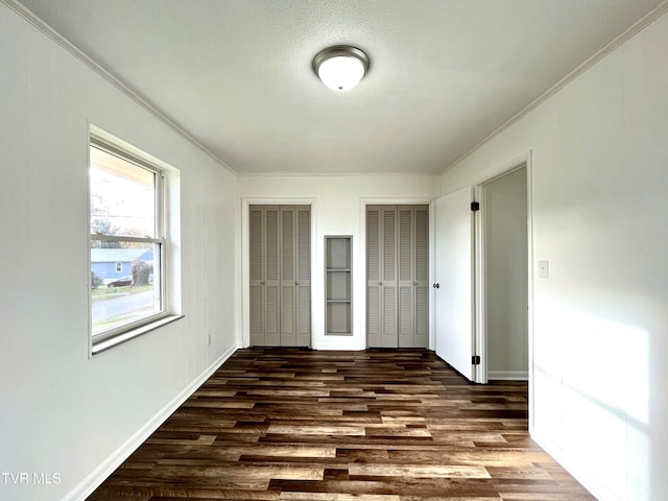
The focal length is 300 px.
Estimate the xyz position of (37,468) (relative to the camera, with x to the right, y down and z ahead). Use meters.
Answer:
(-1.37, 1.00, 1.40)

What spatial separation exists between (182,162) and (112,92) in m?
0.90

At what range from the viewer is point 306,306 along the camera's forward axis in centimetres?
435

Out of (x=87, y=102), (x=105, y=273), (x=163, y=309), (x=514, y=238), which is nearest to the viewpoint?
(x=87, y=102)

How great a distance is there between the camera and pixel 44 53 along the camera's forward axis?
1.44m

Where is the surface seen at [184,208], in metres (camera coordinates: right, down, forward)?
(-1.38, -0.39, 2.80)

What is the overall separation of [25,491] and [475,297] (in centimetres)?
342

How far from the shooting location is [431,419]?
250cm

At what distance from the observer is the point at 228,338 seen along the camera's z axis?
156 inches

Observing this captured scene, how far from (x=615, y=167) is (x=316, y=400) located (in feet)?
8.96

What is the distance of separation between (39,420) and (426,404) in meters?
2.64

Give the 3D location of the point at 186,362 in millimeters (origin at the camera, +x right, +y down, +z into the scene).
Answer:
(-1382, 1050, 2832)

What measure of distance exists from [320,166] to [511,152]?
2.15 m

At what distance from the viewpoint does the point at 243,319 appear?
170 inches

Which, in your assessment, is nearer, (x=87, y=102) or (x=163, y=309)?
(x=87, y=102)

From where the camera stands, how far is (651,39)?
1389mm

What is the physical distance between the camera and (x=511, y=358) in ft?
10.8

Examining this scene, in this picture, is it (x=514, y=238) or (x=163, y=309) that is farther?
(x=514, y=238)

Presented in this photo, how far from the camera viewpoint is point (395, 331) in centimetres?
430

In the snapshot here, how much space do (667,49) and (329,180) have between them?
3310mm

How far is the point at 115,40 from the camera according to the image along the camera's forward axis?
153cm

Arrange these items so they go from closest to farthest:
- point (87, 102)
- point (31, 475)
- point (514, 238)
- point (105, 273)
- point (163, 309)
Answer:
point (31, 475), point (87, 102), point (105, 273), point (163, 309), point (514, 238)
